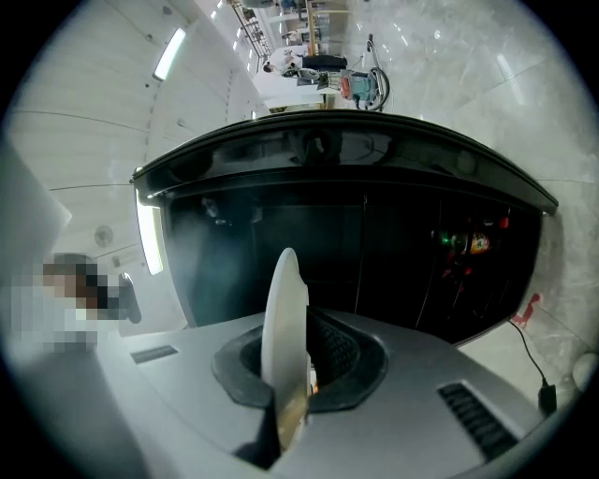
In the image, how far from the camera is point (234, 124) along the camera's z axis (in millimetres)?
99

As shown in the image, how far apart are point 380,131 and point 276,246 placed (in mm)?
442

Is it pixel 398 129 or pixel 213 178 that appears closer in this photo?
pixel 398 129

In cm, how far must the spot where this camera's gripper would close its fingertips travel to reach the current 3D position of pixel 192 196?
23.6

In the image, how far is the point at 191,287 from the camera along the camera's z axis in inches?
8.98

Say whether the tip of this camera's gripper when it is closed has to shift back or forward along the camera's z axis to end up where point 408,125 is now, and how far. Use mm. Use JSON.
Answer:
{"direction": "back", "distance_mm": 21}

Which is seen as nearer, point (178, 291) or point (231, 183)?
point (231, 183)

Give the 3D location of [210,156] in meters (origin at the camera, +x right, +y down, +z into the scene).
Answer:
(-0.092, -0.082, 0.117)

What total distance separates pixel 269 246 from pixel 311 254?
0.151 metres

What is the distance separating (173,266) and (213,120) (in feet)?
11.134

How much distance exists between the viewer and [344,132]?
0.099m

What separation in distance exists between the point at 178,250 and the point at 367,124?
0.318 meters

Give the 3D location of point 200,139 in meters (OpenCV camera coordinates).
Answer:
(-0.100, -0.097, 0.106)

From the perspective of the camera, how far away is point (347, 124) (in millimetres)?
94

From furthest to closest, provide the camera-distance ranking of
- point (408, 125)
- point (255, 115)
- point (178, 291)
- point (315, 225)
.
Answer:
1. point (255, 115)
2. point (315, 225)
3. point (178, 291)
4. point (408, 125)

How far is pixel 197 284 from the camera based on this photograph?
0.242 meters

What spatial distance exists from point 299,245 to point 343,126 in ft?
1.321

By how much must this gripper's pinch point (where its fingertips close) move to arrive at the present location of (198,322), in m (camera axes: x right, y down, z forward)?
(-0.212, 0.126, 0.130)

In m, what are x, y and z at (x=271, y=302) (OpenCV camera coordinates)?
(-0.017, 0.036, 0.075)

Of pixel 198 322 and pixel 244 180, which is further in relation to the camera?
pixel 198 322

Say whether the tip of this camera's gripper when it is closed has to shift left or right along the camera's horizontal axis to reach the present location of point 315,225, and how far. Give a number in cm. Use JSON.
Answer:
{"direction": "right", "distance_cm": 5.2}

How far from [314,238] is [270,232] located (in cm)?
15.2

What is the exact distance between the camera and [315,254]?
0.478 m

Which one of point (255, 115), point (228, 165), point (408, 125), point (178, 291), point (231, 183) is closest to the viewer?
point (408, 125)

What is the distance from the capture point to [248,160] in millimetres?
121

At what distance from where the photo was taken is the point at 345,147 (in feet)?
0.354

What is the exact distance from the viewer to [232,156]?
0.118 meters
